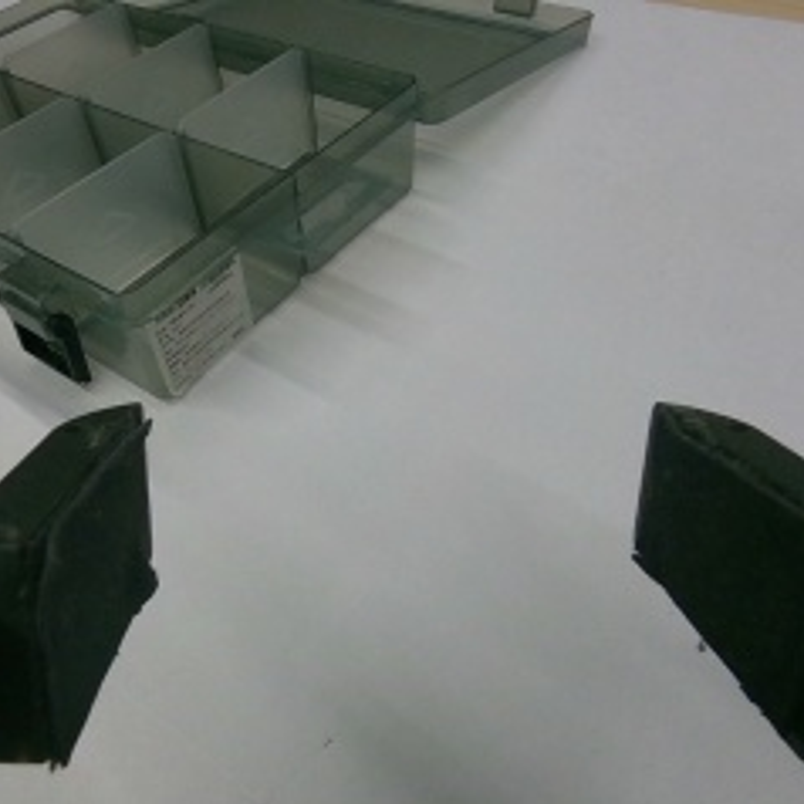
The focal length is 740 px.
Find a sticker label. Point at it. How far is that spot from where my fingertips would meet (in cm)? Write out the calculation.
Where the fingertips would meet: at (390, 460), depth ≈ 11.2 cm
Sticker label: at (201, 322), depth ≈ 20.2 cm
Forward = object depth − fingertip depth = 20.2 − 11.2 = 9.0 cm
Right of the fingertips ≈ -4.5 cm
Down from the fingertips ≈ -3.1 cm
Distance = √(forward² + right² + down²) = √(9.0² + (-4.5)² + (-3.1)²) = 10.5 cm
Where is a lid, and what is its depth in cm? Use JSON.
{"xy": [467, 42], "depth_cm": 33.7}
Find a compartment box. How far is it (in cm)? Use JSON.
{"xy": [133, 160], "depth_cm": 22.0}
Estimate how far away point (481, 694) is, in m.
0.149
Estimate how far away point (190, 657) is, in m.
0.160
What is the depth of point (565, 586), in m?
0.163
